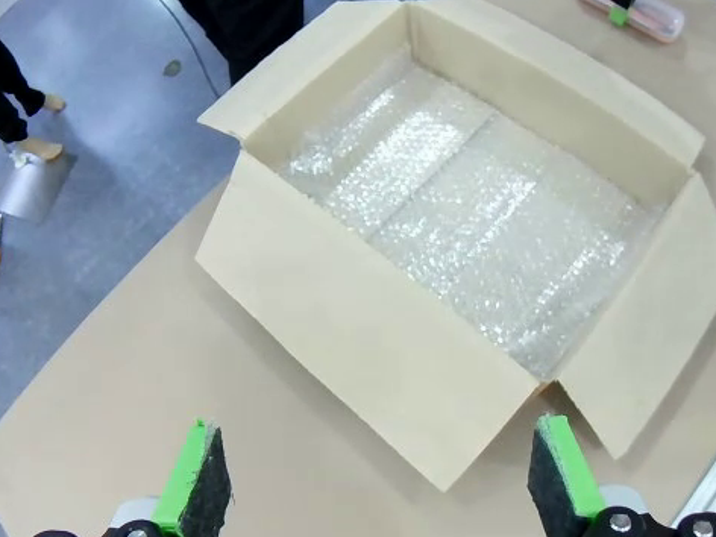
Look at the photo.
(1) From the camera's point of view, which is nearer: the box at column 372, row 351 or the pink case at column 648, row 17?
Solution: For the box at column 372, row 351 versus the pink case at column 648, row 17, closer to the camera is the box.
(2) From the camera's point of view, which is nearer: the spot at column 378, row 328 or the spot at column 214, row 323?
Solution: For the spot at column 378, row 328 versus the spot at column 214, row 323, closer to the camera is the spot at column 378, row 328.
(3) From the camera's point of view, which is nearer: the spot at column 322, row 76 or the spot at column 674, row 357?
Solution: For the spot at column 322, row 76 versus the spot at column 674, row 357, closer to the camera is the spot at column 674, row 357.
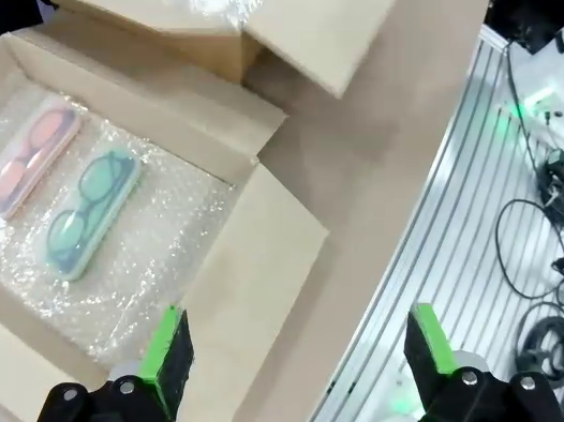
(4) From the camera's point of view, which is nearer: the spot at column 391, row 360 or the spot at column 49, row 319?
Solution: For the spot at column 391, row 360 versus the spot at column 49, row 319, closer to the camera is the spot at column 49, row 319.
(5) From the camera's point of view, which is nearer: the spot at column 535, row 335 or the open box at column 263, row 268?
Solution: For the spot at column 535, row 335 versus the open box at column 263, row 268, closer to the camera is the open box at column 263, row 268.
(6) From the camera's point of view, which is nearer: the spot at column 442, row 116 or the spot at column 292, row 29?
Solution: For the spot at column 442, row 116 versus the spot at column 292, row 29, closer to the camera is the spot at column 292, row 29.
